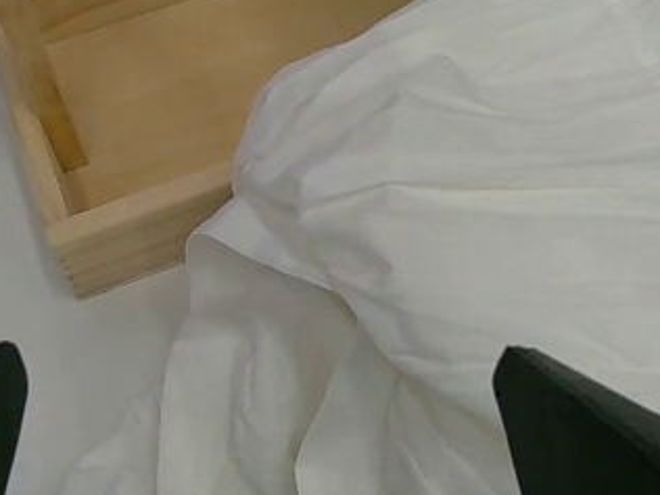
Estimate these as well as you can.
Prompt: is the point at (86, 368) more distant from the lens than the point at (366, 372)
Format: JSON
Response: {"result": true}

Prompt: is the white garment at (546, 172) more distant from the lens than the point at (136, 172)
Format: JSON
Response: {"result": false}

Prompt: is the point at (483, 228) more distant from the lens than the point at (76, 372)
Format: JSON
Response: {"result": false}

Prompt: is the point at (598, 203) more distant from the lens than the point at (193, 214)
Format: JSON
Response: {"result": false}

